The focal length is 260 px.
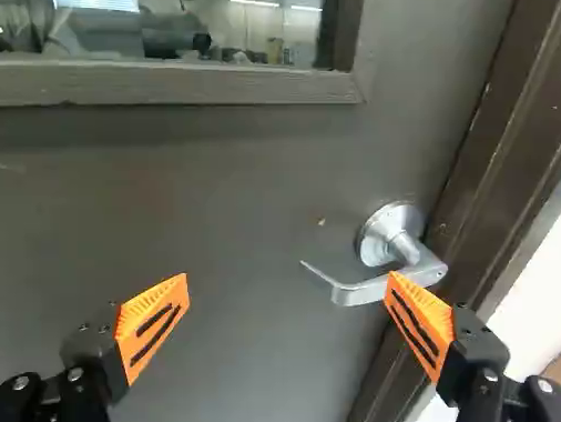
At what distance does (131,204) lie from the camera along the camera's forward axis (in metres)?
0.192

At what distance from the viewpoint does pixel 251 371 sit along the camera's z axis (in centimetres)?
35.0

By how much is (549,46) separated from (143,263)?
37.0cm

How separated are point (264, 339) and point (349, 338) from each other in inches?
5.94

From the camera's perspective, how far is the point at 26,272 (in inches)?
7.46

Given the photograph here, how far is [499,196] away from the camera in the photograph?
0.255 m

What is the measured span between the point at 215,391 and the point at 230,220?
0.865ft

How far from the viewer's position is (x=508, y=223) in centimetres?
25.2

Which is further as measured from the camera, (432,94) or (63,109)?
(432,94)

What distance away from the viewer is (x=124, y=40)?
156mm

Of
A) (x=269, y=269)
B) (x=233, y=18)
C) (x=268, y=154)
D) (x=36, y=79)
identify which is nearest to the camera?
(x=36, y=79)

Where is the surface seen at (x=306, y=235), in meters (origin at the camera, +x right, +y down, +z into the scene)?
(0.026, 0.025, 0.266)

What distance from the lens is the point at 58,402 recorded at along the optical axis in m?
0.095

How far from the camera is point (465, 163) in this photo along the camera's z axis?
27.7cm

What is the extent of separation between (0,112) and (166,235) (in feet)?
0.393

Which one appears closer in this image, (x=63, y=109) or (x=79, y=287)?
(x=63, y=109)

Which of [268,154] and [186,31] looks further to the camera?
[268,154]

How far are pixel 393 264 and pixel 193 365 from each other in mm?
272

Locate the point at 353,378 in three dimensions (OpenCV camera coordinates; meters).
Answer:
(0.135, 0.310, 0.479)

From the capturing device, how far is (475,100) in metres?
0.256

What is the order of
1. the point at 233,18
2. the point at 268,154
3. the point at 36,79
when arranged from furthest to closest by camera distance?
1. the point at 268,154
2. the point at 233,18
3. the point at 36,79

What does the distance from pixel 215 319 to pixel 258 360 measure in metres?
0.112

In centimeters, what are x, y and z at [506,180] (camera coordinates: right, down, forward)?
(21.4, -2.9, 24.8)
